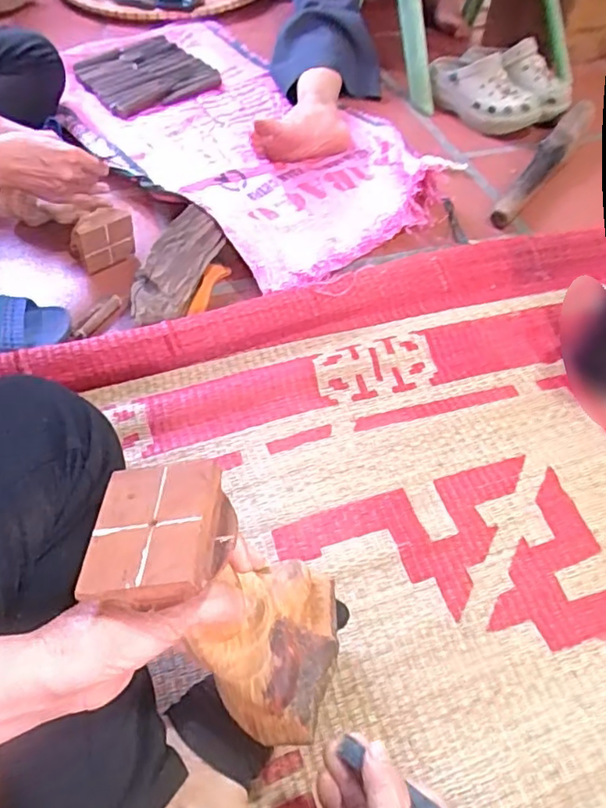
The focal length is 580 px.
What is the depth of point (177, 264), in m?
0.695
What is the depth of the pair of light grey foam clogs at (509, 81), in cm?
102.5
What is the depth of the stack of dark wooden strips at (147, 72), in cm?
109.4
